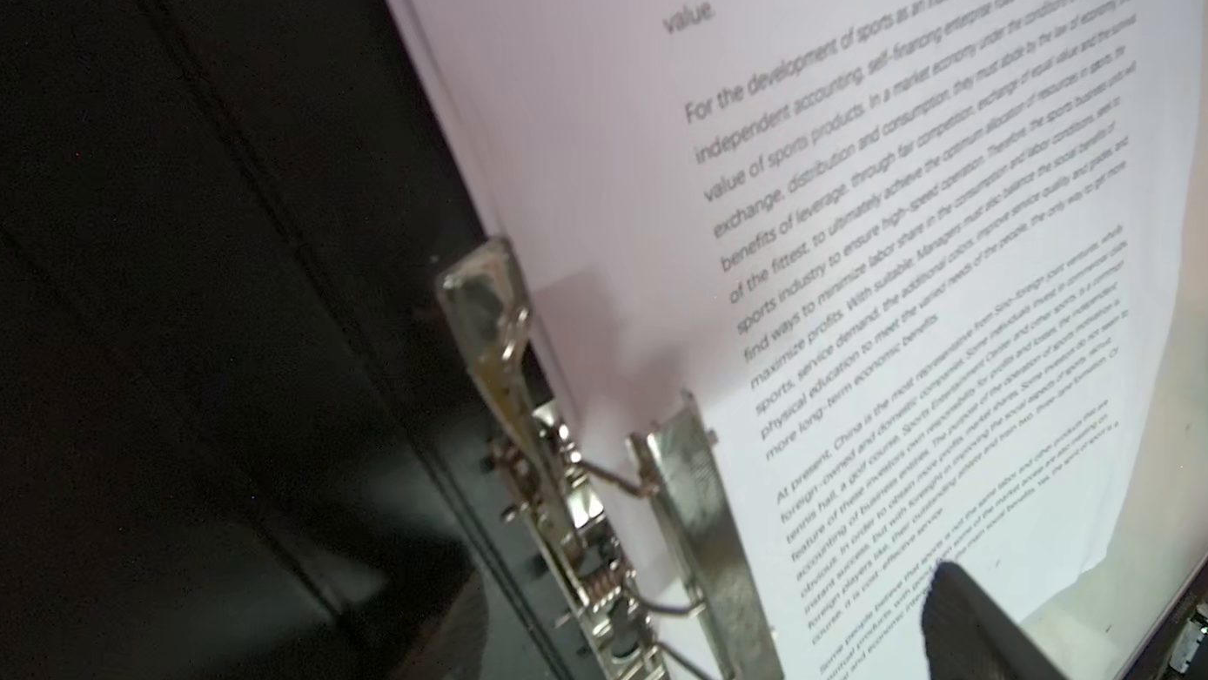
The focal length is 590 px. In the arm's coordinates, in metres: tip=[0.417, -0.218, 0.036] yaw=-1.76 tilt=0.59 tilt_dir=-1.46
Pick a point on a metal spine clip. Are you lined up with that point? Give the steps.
Metal spine clip: pixel (703, 538)
Spot straight below the gripper: (686, 614)
Offset right in the picture ≈ 0.001 m
Offset up in the picture ≈ 0.015 m
Picture right, in the arm's axes = (cos(yaw), sin(yaw)) = (cos(-1.76), sin(-1.76)) = (-0.188, -0.982)
Picture up, in the arm's axes = (-sin(yaw), cos(yaw)) = (0.982, -0.188)
Move = offset right · picture right + offset up · picture up = 0.001 · (-0.188, -0.982) + 0.015 · (0.982, -0.188) = (0.015, -0.004) m
New position = tip + move = (0.417, -0.218) + (0.015, -0.004) = (0.432, -0.222) m
Distance to move = √(0.015² + (-0.004)²) = 0.016 m
Lined up (within 0.02 m)? 0.016 < 0.02, so yes
